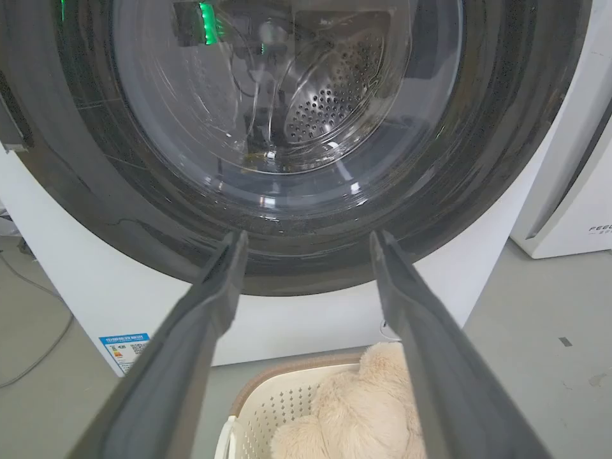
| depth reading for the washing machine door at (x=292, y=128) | 351 mm. |
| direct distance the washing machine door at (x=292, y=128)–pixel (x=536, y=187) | 675 mm. |
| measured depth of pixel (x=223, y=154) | 348 mm. |
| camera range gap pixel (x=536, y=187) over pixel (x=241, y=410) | 346 mm. |
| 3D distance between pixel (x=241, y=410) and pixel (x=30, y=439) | 388 mm. |
